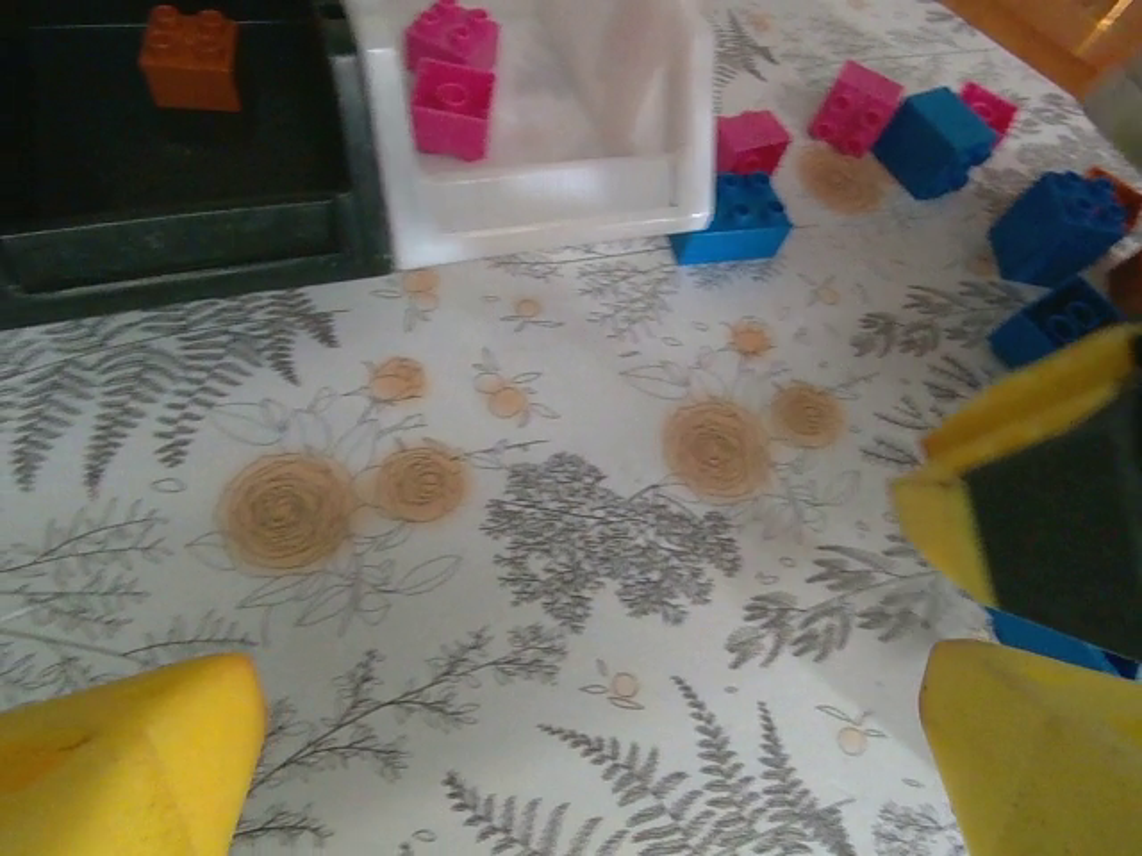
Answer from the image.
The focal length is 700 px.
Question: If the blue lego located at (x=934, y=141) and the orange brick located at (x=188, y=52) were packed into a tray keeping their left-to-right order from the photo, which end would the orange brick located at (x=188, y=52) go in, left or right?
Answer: Left.

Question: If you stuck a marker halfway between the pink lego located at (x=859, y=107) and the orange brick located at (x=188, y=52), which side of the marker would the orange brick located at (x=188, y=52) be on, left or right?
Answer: Left.

